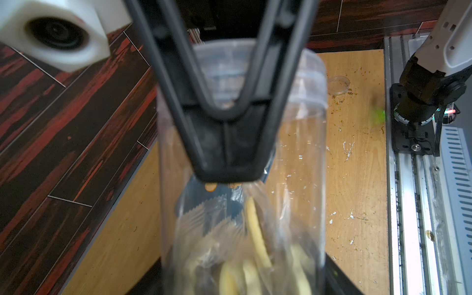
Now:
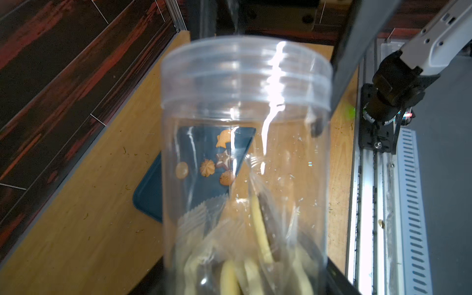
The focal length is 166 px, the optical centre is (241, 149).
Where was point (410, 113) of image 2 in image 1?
[453, 110]
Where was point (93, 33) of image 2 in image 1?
[138, 75]
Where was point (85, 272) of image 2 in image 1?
[136, 278]
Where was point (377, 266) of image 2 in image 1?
[429, 284]
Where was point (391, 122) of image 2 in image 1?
[429, 122]
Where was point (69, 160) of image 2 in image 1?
[121, 181]
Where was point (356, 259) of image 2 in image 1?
[402, 276]
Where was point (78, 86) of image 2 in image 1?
[128, 119]
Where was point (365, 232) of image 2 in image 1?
[410, 245]
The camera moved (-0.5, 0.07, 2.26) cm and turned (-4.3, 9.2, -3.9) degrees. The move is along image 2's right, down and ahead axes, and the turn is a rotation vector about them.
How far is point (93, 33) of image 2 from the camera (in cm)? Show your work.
In image 1: (138, 75)
Lens distortion: small, but non-square pixels can throw off triangulation
Estimated depth ≈ 45.0 cm
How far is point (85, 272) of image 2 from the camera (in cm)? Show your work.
In image 1: (136, 278)
Lens distortion: small, but non-square pixels can throw off triangulation
Estimated depth ≈ 34.7 cm
